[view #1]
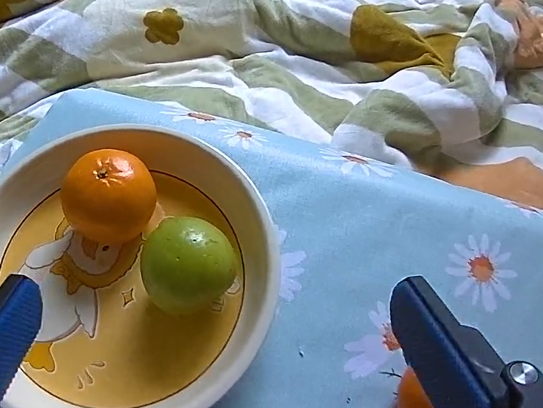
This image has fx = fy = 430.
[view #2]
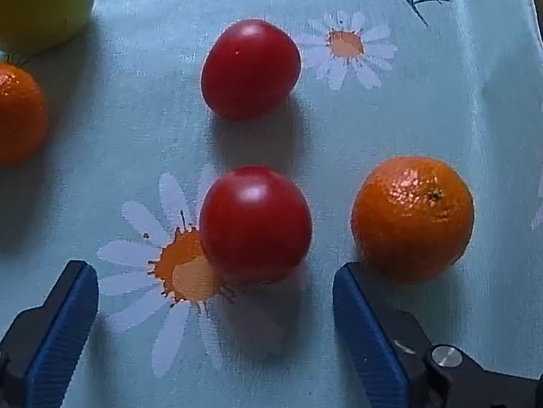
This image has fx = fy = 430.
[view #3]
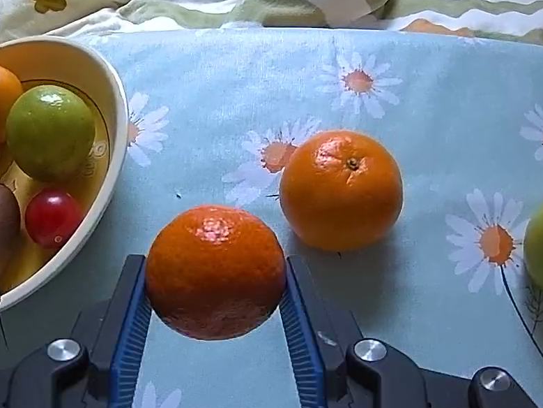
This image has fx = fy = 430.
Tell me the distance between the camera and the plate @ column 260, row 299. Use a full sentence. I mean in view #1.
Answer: The plate @ column 260, row 299 has a depth from the camera of 21.1 centimetres.
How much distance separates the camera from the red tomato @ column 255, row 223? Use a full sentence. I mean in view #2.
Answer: As far as I can tell, the red tomato @ column 255, row 223 is 10.9 centimetres from the camera.
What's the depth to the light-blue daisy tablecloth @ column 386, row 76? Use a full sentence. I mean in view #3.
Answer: From where the picture was taken, the light-blue daisy tablecloth @ column 386, row 76 is about 25.9 centimetres away.
